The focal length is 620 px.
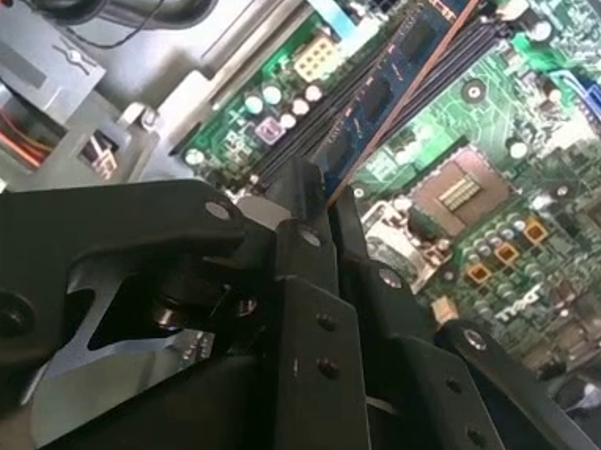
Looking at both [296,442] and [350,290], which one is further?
[350,290]

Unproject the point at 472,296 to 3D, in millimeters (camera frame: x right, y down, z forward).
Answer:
(98, 41, 357)

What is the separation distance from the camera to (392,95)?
0.468ft

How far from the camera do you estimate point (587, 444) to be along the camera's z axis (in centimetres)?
9.9

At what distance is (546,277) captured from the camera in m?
0.35

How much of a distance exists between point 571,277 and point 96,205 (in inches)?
12.55

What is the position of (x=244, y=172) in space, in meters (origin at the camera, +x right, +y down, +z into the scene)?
(-0.028, -0.027, 0.313)

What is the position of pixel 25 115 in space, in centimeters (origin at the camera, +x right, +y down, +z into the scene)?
(-13.0, -5.2, 29.1)

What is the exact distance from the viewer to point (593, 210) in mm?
327

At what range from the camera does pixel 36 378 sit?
0.07 m

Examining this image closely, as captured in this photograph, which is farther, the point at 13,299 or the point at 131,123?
the point at 131,123

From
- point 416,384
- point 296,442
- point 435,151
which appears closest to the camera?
point 296,442

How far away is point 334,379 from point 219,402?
0.01 meters

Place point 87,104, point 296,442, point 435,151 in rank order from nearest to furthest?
point 296,442 → point 87,104 → point 435,151

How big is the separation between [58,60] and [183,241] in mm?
176

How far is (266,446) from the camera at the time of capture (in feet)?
0.22

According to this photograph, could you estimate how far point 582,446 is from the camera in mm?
98

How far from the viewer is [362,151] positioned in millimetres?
145

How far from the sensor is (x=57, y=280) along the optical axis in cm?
7.6

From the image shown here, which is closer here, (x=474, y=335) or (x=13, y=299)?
(x=13, y=299)

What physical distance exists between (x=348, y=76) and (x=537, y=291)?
0.17 meters

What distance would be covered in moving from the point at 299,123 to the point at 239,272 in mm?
196
